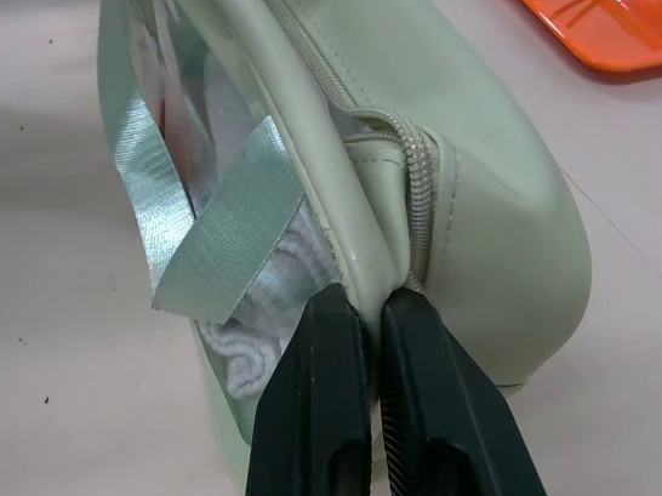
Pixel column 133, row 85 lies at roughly 19.9 cm from the camera.
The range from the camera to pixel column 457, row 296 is 10.7 cm.
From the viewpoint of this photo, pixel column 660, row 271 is 26.3 cm away.
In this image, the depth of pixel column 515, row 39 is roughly 38.1 cm.
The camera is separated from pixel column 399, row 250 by 9.0 cm.
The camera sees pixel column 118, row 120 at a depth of 20.7 cm.
